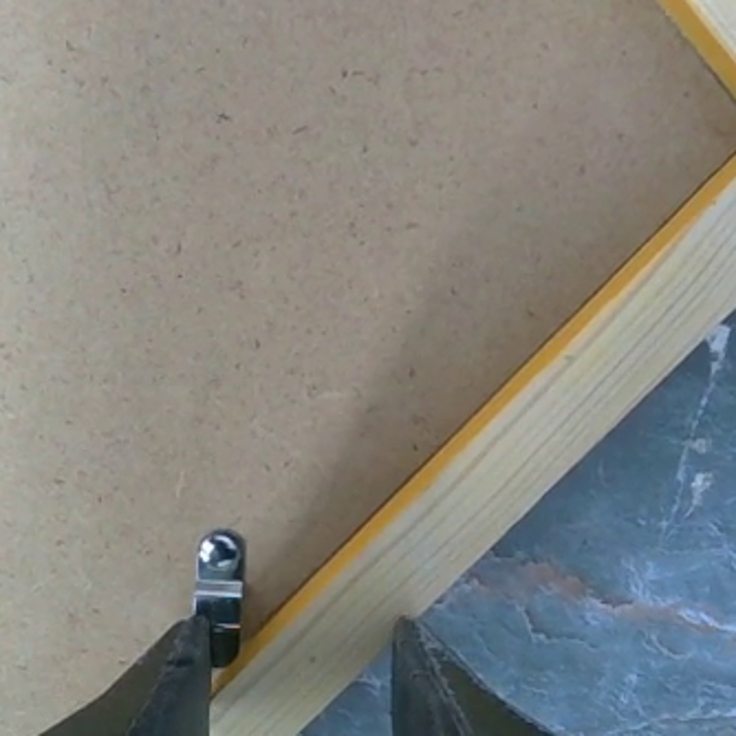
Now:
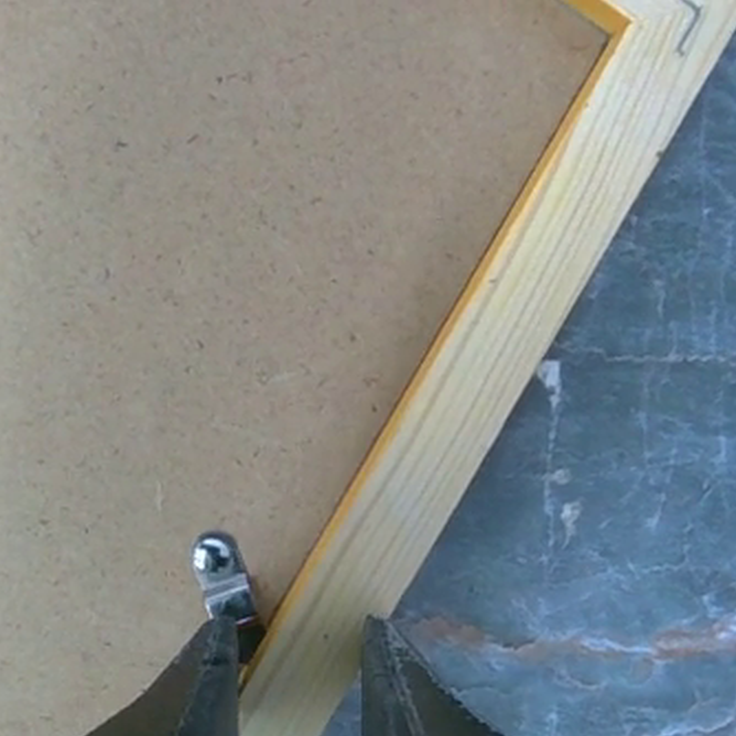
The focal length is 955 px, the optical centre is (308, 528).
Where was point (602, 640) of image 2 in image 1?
[699, 613]
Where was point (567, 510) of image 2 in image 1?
[699, 479]
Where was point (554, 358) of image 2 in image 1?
[726, 322]
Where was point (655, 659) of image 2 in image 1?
out of view
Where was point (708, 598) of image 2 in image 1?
out of view
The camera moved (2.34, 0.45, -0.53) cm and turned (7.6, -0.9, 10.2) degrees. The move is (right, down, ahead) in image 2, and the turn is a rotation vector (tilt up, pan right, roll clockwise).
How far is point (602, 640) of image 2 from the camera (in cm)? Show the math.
Match in image 1: (699, 613)
Lens distortion: small
With the camera's turn undone = (699, 613) rotated by (-7.6, 0.9, -10.2) degrees = (744, 669)
Disparity in x = 744 - 602 = 142 px
Pixels from centre = 744 - 308 = 436 px
Depth = (focal length × move right - pixels from centre × move ahead) / disparity = (955 × 2.34 - 436 × (-0.53)) / 142 = (2234.7 - (-231.08)) / 142 = 2465.78 / 142 = 17.4 cm
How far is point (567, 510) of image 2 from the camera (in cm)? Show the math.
Match in image 1: (699, 479)
Lens distortion: small
With the camera's turn undone = (699, 479) rotated by (-7.6, 0.9, -10.2) degrees = (712, 535)
Disparity in x = 712 - 567 = 145 px
Pixels from centre = 712 - 308 = 404 px
Depth = (focal length × move right - pixels from centre × move ahead) / disparity = (955 × 2.34 - 404 × (-0.53)) / 145 = (2234.7 - (-214.12)) / 145 = 2448.82 / 145 = 16.9 cm
